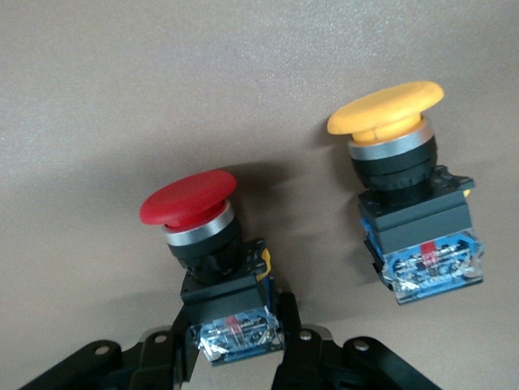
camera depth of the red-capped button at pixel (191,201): 4 inches
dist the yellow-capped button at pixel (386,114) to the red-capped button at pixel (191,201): 3 inches
